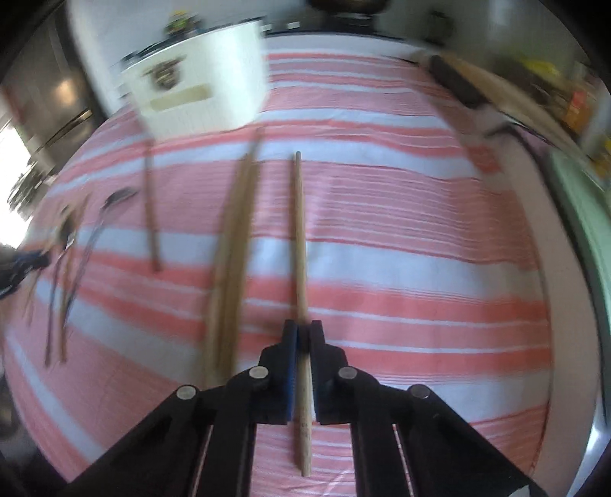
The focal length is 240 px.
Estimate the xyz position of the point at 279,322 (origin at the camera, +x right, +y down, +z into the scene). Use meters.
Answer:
(-0.013, 0.034, 0.132)

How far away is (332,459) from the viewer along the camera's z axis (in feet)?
0.304

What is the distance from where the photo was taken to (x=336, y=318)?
13.1 centimetres

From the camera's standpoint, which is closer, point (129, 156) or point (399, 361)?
point (399, 361)

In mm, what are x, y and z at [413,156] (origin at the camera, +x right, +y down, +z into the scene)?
(106, -102, 187)

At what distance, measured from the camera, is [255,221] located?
166mm

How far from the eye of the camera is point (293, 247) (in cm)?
15.4

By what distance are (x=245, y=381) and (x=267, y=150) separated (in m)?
0.201

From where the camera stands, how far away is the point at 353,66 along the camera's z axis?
0.342 metres

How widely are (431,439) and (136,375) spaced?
0.167m

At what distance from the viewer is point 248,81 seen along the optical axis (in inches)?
7.85

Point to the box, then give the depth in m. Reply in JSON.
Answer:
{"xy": [199, 83], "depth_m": 0.174}

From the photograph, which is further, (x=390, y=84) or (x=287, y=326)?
(x=390, y=84)

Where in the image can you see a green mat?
(584, 206)

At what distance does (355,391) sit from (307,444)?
6.4 centimetres

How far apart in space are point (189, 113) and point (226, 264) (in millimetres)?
201

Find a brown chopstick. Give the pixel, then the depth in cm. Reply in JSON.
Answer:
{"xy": [300, 236], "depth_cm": 15.6}

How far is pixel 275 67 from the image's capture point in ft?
1.143

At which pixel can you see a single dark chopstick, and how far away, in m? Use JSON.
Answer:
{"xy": [151, 213], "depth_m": 0.182}

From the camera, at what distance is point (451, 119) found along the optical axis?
220 millimetres
